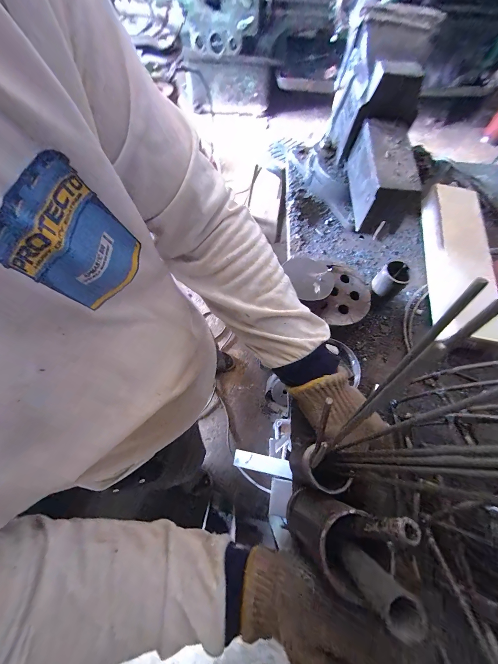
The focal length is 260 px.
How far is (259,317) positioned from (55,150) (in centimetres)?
18.6

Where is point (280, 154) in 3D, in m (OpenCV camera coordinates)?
(0.159, -0.894, 1.295)

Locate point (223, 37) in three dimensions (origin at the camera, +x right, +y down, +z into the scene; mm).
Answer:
(-168, -1953, 1704)

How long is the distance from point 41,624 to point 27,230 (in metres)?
0.278

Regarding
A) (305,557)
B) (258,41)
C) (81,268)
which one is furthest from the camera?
(258,41)

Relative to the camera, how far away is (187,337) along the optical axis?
0.930ft

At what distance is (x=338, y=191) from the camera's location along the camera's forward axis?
1.539 ft

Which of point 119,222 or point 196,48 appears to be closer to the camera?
point 119,222

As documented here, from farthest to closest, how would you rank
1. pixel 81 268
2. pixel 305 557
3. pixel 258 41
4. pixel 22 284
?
pixel 258 41 → pixel 305 557 → pixel 81 268 → pixel 22 284

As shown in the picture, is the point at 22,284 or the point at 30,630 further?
the point at 30,630

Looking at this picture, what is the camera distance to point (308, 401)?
261 mm

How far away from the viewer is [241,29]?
66.03 inches

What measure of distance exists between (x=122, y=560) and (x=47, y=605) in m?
0.053

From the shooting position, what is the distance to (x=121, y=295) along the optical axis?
22.2 cm

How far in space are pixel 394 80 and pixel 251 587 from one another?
24.22 inches

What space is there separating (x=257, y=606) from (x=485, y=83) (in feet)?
9.569

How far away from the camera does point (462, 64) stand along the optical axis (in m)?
1.554

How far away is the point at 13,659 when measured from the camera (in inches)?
6.99

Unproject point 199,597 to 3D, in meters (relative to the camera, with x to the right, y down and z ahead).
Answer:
(-0.042, 0.227, 0.220)

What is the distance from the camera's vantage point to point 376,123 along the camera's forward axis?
0.397 metres

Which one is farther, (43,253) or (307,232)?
(307,232)

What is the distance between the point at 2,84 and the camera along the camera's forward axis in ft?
0.374

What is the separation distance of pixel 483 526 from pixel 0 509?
1.216 ft
